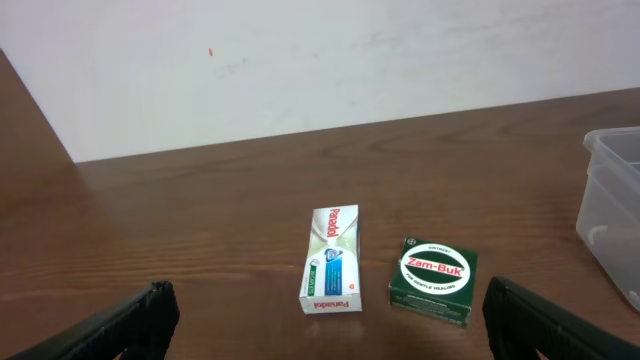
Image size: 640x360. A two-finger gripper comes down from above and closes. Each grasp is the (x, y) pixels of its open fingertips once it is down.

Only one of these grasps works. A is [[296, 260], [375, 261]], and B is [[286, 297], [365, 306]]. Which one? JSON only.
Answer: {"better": "A", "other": "off_balance"}

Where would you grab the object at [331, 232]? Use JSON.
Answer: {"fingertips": [[301, 262], [369, 259]]}

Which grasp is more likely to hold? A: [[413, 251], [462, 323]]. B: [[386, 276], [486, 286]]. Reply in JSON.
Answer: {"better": "B", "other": "finger_hits_object"}

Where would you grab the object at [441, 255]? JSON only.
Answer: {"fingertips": [[387, 269], [488, 294]]}

